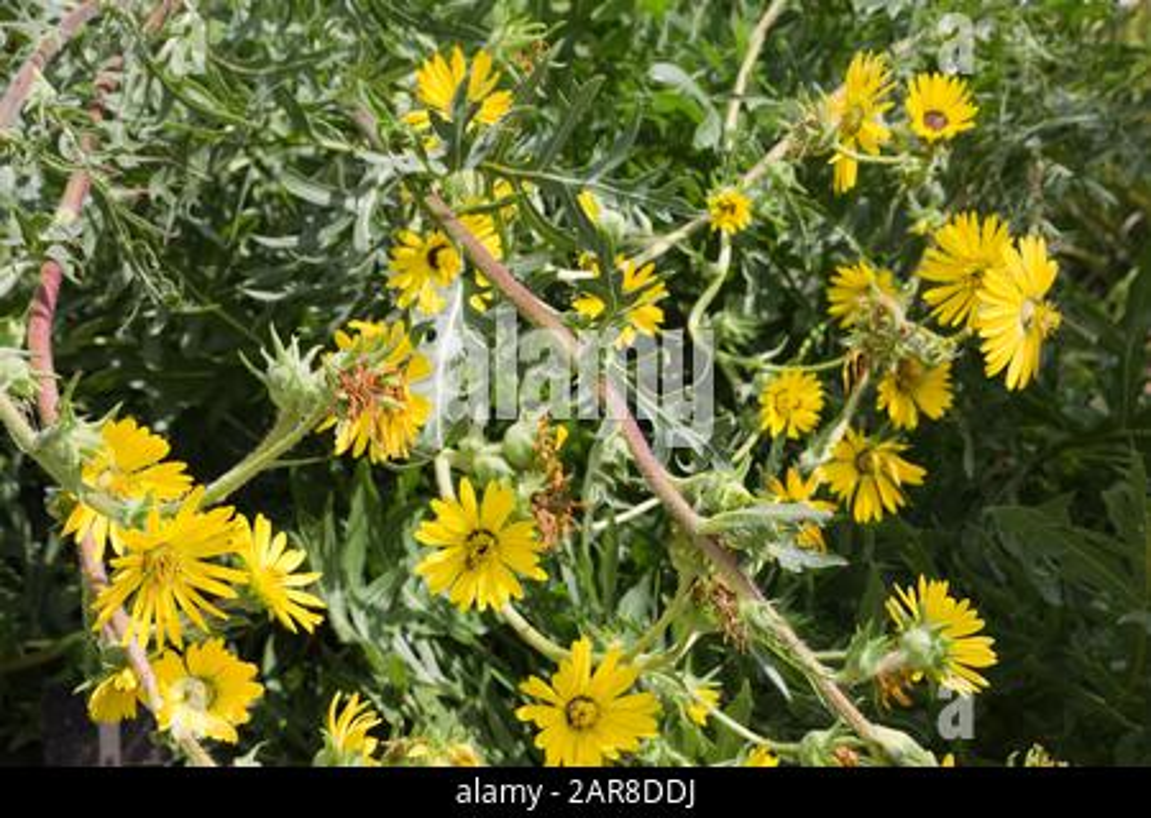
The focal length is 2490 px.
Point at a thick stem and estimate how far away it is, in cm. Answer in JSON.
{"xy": [666, 486], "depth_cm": 127.9}
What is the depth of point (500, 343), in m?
1.394
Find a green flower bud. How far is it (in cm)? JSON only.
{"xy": [295, 379], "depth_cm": 122.8}
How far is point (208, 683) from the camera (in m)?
1.275
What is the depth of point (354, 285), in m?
1.643
